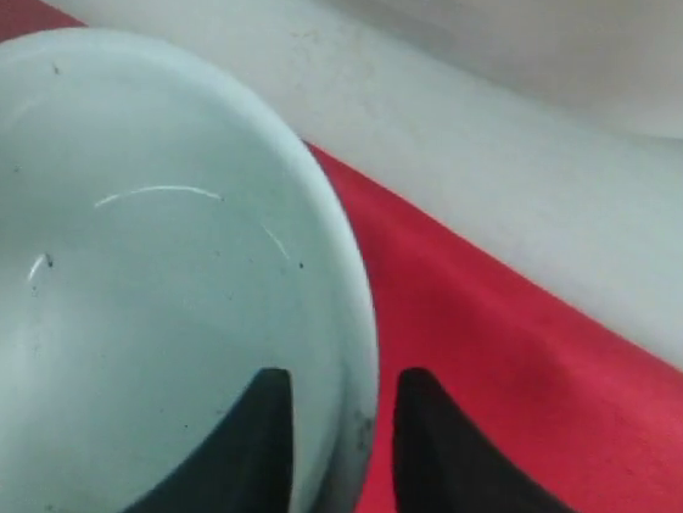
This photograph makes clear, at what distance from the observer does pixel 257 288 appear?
14.4 cm

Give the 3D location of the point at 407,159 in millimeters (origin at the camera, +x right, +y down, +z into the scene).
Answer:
(17, -26, 157)

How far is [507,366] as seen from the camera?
0.450ft

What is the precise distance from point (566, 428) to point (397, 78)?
9.5 cm

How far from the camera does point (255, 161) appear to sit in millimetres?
130

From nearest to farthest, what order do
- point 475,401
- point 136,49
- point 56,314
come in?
1. point 136,49
2. point 475,401
3. point 56,314

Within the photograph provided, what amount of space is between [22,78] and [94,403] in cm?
8.2

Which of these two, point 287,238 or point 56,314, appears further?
point 56,314

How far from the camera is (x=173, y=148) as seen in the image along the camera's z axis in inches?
5.55

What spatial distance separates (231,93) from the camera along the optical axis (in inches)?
4.67

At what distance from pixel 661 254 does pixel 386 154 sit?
69 mm

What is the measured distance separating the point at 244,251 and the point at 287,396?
0.051 meters

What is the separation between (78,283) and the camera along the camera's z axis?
0.162m

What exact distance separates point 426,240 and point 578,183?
38 millimetres

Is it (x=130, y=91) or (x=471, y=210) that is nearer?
(x=130, y=91)

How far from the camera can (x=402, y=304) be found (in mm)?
146

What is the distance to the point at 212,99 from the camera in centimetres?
12.1

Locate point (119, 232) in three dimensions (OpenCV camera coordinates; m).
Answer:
(-0.059, -0.007, 0.161)

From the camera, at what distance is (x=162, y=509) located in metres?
0.071

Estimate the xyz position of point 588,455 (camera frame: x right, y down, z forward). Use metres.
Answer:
(0.053, 0.043, 0.131)

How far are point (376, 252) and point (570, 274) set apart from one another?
4.6 cm

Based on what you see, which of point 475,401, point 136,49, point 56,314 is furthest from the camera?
point 56,314

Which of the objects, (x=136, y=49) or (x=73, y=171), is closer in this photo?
(x=136, y=49)
